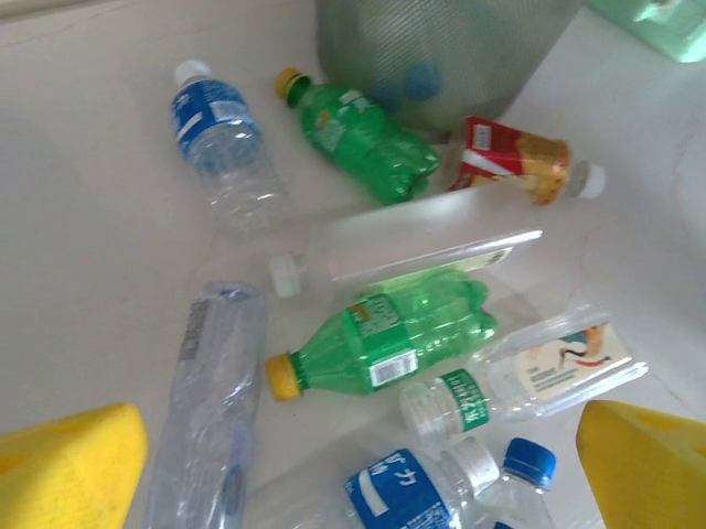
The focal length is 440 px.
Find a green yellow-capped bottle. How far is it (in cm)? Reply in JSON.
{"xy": [385, 336], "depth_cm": 27.4}
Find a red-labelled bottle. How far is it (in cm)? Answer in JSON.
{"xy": [513, 161], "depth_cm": 34.6}
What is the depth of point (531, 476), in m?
0.268
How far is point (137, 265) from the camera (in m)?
0.340
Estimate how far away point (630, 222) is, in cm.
40.1
